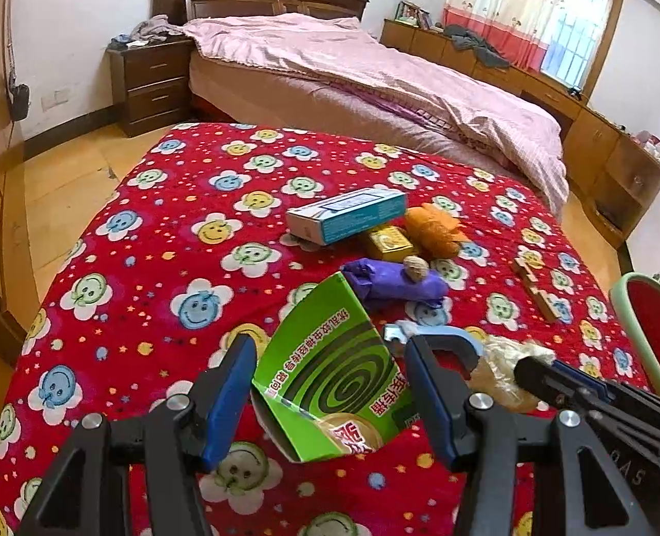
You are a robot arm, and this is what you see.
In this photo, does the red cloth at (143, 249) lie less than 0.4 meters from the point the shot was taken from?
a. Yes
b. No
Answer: a
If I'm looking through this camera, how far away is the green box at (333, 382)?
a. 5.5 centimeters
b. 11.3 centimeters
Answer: b
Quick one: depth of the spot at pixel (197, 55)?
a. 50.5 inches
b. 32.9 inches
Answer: a
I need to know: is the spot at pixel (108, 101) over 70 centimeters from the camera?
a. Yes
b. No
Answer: a
